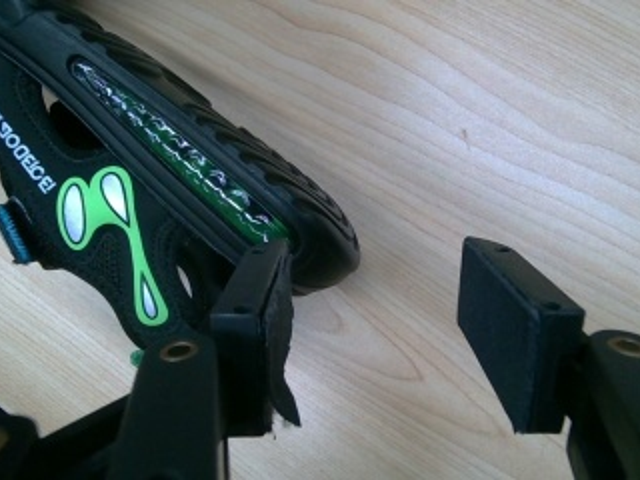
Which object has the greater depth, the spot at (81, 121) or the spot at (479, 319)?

The spot at (81, 121).

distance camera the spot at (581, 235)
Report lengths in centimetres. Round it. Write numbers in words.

Eighteen centimetres.

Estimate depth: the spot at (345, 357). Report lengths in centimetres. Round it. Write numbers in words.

Nineteen centimetres.

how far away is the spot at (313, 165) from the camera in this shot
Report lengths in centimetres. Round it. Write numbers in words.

Twenty centimetres.

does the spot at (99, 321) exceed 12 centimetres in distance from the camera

Yes.

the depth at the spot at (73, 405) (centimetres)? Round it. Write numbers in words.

Twenty centimetres.

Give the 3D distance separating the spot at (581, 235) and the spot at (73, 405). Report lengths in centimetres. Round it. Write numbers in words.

Twenty-four centimetres.

